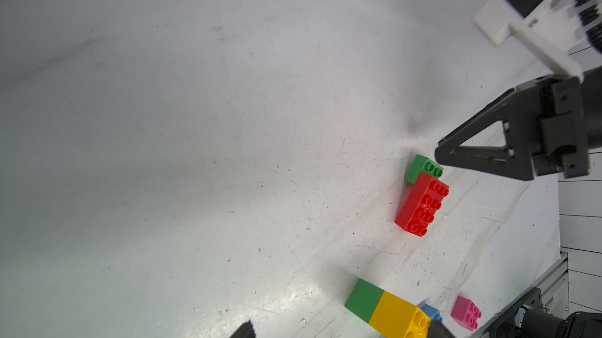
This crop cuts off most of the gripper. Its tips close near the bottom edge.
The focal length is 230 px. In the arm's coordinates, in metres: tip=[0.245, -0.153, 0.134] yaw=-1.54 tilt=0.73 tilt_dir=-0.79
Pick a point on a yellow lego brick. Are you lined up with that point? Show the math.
Yellow lego brick: pixel (400, 321)
Where the gripper would land, going straight down: (253, 264)
Error right in the picture ≈ 0.099 m
Error up in the picture ≈ -0.043 m
Picture right, in the arm's axes = (cos(yaw), sin(yaw)) = (cos(-1.54), sin(-1.54)) = (0.031, -1.000)
Picture up, in the arm's axes = (-sin(yaw), cos(yaw)) = (1.000, 0.031)
Move = error right × picture right + error up × picture up = 0.099 × (0.031, -1.000) + (-0.043) × (1.000, 0.031) = (-0.040, -0.100) m
Target = tip + move = (0.245, -0.153) + (-0.040, -0.100) = (0.205, -0.253) m
Distance to move = √((-0.040)² + (-0.100)²) = 0.108 m
Lined up (within 0.02 m)? 0.108 ≥ 0.02, so no
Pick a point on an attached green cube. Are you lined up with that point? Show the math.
Attached green cube: pixel (365, 296)
Where the gripper would land, going straight down: (253, 264)
Error right in the picture ≈ 0.102 m
Error up in the picture ≈ -0.039 m
Picture right, in the arm's axes = (cos(yaw), sin(yaw)) = (cos(-1.54), sin(-1.54)) = (0.031, -1.000)
Picture up, in the arm's axes = (-sin(yaw), cos(yaw)) = (1.000, 0.031)
Move = error right × picture right + error up × picture up = 0.102 × (0.031, -1.000) + (-0.039) × (1.000, 0.031) = (-0.036, -0.103) m
Target = tip + move = (0.245, -0.153) + (-0.036, -0.103) = (0.209, -0.256) m
Distance to move = √((-0.036)² + (-0.103)²) = 0.109 m
Lined up (within 0.02 m)? 0.109 ≥ 0.02, so no
